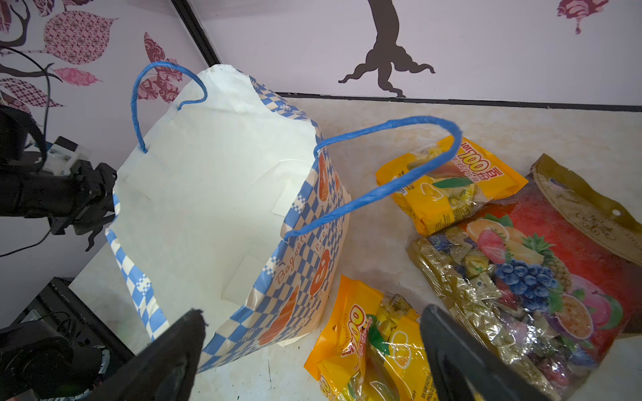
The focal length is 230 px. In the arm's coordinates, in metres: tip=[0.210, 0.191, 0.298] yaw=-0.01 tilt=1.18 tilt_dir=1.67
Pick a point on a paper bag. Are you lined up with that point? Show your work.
Paper bag: at (306, 215)
Where the gripper would land if it went straight down: (360, 362)
Offset right in the picture ≈ -0.013 m
Offset up in the picture ≈ 0.076 m
Picture right, in the arm's axes = (cos(yaw), sin(yaw)) = (cos(-0.01), sin(-0.01)) = (1.000, -0.010)
Picture up, in the arm's axes = (-sin(yaw), cos(yaw)) = (0.010, 1.000)
Move = offset right × picture right + offset up × picture up = -0.013 × (1.000, -0.010) + 0.076 × (0.010, 1.000) = (-0.012, 0.076) m
Target = tip + move = (0.210, 0.191) + (-0.012, 0.076) = (0.198, 0.267) m
Length of the move = √((-0.012)² + 0.076²) = 0.077 m
Lined up (within 0.02 m)? 0.077 ≥ 0.02, so no
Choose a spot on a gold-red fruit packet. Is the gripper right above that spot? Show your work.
Gold-red fruit packet: at (541, 264)
Where the gripper would land if it went straight down: (360, 362)
Offset right in the picture ≈ 0.231 m
Offset up in the picture ≈ 0.085 m
Picture right, in the arm's axes = (cos(yaw), sin(yaw)) = (cos(-0.01), sin(-0.01)) = (1.000, -0.010)
Picture up, in the arm's axes = (-sin(yaw), cos(yaw)) = (0.010, 1.000)
Move = offset right × picture right + offset up × picture up = 0.231 × (1.000, -0.010) + 0.085 × (0.010, 1.000) = (0.232, 0.083) m
Target = tip + move = (0.210, 0.191) + (0.232, 0.083) = (0.442, 0.274) m
Length of the move = √(0.232² + 0.083²) = 0.246 m
Lined up (within 0.02 m)? 0.246 ≥ 0.02, so no
